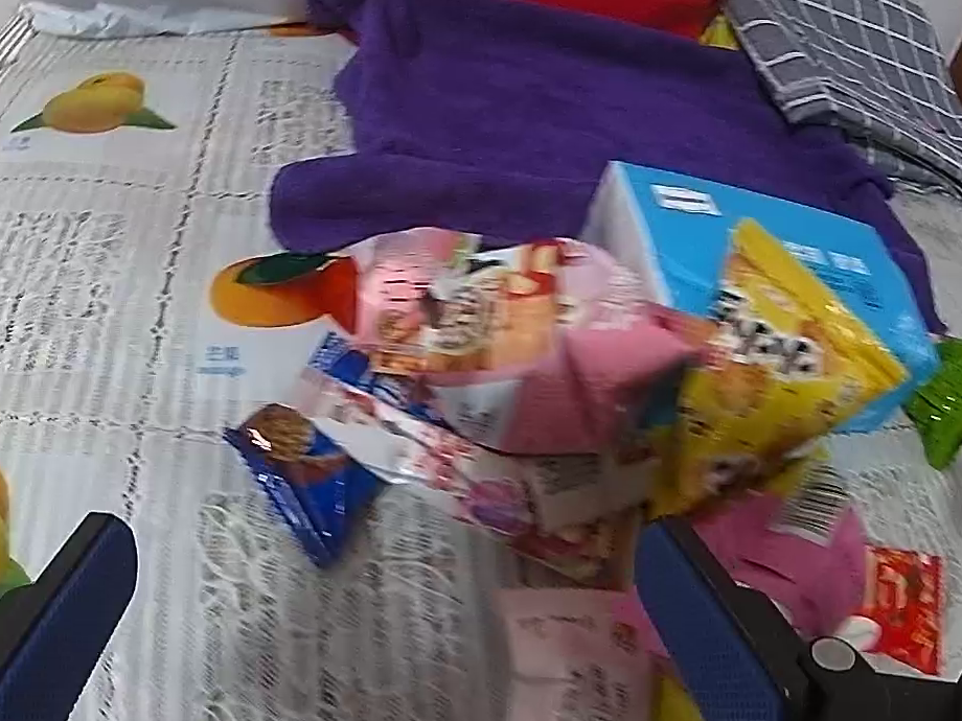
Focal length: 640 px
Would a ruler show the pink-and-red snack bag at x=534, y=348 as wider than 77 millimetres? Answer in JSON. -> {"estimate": false}
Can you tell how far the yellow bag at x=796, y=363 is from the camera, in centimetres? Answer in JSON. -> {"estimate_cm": 15.6}
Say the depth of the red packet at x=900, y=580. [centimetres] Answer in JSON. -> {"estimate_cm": 16.6}
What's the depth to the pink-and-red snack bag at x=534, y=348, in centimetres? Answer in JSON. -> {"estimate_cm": 15.1}
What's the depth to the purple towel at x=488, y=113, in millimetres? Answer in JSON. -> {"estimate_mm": 337}
